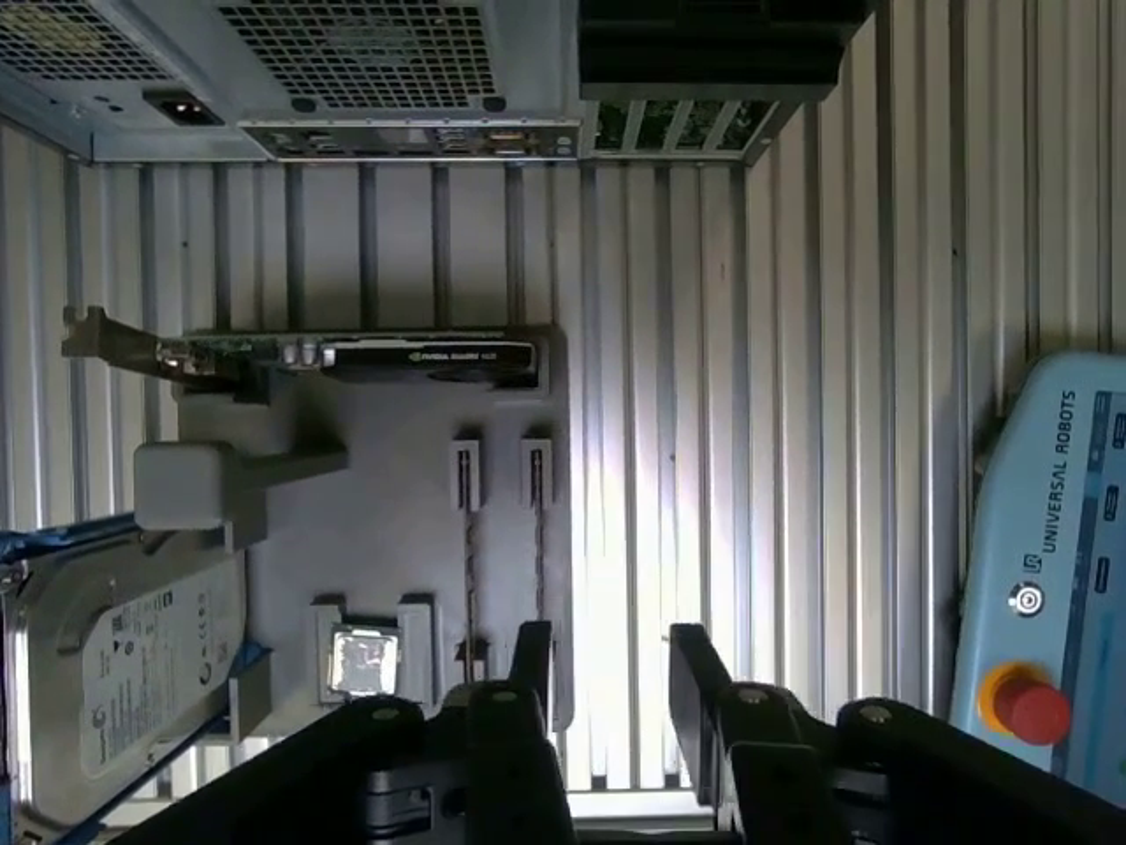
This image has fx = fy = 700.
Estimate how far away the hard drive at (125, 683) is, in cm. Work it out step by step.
Real size ≈ 9.8 cm
Endpoints: (122, 536), (128, 787)
Size in pixels = sqrt((128 - 122)^2 + (787 - 536)^2) = 251 px
Distance from the camera = focal length * real size / size in pixels = 700 * 9.8 / 251 = 27.3 cm
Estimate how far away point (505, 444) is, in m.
0.364
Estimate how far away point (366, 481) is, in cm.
36.3
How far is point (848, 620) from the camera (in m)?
0.377
